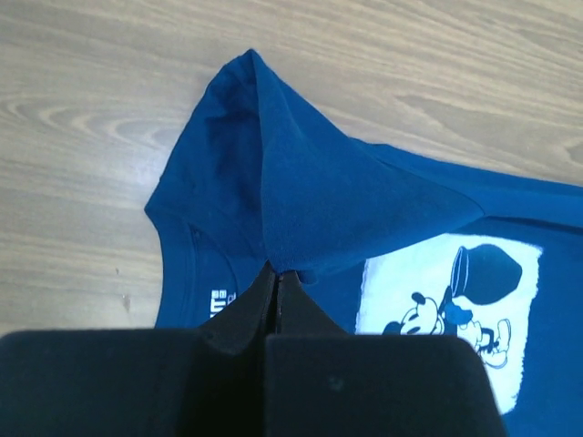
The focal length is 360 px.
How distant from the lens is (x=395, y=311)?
1.055ft

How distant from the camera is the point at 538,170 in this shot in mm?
346

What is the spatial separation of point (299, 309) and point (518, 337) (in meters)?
0.35

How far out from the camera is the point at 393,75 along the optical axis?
30.9 centimetres

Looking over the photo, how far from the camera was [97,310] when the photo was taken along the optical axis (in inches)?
10.65

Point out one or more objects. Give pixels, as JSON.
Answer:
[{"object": "raised blue t-shirt", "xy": [310, 201]}]

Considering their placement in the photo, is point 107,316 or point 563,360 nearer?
point 107,316

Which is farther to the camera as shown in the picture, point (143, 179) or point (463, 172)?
point (463, 172)

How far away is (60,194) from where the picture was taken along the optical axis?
26.0 centimetres

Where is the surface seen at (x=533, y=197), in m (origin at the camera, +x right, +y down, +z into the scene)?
(0.225, -0.024, 0.332)

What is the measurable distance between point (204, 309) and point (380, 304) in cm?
15.3

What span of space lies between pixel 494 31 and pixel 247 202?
10.98 inches

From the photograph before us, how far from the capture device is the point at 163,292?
27.8 centimetres

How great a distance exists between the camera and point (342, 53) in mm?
298

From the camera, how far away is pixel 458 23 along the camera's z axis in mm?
319

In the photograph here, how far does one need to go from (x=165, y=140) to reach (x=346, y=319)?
8.26 inches

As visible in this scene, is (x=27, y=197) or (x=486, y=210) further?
(x=486, y=210)

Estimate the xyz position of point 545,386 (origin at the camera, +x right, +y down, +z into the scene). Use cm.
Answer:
(25.6, 16.7, 36.0)
